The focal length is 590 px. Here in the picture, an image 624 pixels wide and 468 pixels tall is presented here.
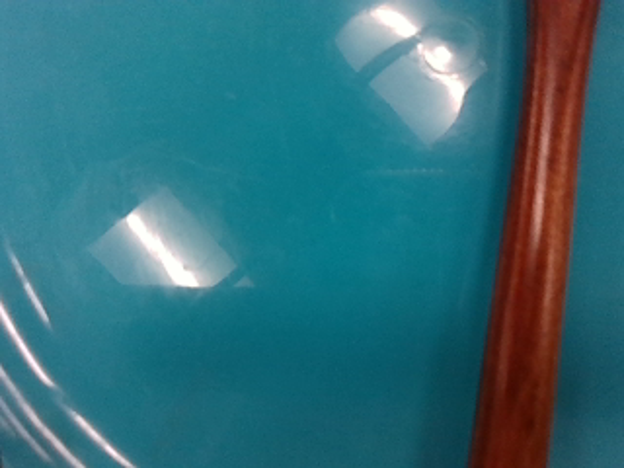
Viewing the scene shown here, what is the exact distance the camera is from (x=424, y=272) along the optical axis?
0.288 feet

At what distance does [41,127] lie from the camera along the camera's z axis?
0.093 m

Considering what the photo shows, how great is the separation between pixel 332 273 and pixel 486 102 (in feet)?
0.111

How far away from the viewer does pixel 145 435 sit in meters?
0.090

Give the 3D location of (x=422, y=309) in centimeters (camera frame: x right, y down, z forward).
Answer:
(1.5, 1.1, 8.8)

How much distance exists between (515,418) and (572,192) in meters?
0.031

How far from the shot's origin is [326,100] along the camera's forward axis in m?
0.090

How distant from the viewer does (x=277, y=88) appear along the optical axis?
0.090 m

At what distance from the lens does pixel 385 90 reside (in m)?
0.089

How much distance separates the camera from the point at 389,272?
0.088 meters

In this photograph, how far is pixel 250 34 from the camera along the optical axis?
0.091 metres

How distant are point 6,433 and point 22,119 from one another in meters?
0.047

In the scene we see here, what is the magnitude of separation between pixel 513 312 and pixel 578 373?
0.051ft

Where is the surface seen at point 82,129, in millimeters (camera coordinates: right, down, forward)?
(-37, -16, 92)

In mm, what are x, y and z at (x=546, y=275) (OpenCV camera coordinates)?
(30, 6, 79)

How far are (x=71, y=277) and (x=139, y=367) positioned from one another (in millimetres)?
17

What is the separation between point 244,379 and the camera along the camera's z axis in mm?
89
